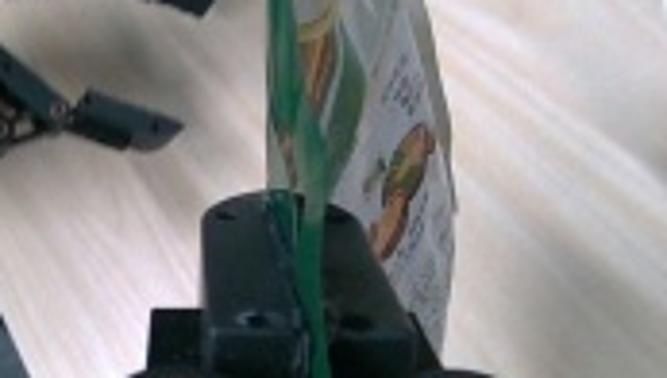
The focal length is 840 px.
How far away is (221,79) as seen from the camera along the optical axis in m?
0.358

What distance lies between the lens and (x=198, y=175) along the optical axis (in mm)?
345

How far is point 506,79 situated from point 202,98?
0.125 m

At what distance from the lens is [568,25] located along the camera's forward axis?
12.24 inches

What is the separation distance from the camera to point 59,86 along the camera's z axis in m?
0.393

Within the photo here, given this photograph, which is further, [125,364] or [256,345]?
[125,364]

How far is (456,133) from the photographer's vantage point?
312 mm

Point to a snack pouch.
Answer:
(348, 98)

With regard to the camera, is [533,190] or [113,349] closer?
[533,190]

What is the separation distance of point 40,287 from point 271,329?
30.1cm

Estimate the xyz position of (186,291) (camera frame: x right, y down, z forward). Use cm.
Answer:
(-5.8, 4.0, 32.7)

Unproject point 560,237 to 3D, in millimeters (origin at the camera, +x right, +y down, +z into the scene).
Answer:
(72, 16, 287)

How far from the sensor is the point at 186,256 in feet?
1.093

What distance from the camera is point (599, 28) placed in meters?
0.307

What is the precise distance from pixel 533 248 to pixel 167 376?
22.9cm

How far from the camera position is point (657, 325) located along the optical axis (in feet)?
0.881

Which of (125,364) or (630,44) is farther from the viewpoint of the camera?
(125,364)

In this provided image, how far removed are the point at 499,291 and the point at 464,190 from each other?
0.037 m
